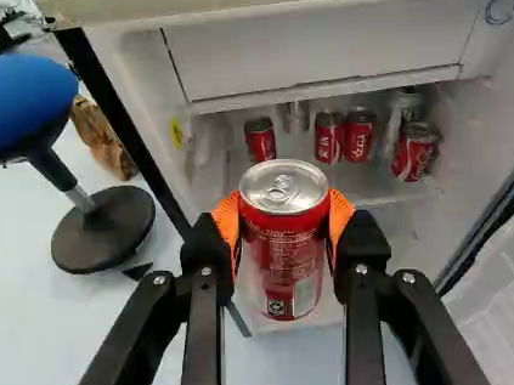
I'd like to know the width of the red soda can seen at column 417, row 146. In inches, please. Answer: 2.4 inches
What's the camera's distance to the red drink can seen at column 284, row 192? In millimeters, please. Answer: The red drink can seen at column 284, row 192 sits about 174 millimeters away.
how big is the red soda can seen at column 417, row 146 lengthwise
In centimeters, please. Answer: It measures roughly 11.1 centimeters.
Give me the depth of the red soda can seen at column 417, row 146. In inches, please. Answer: I'd estimate 19.1 inches.
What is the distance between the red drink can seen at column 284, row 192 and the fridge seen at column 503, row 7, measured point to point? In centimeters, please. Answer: The distance is about 31.3 centimeters.
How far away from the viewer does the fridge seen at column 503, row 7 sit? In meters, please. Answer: Somewhere near 0.298 meters.
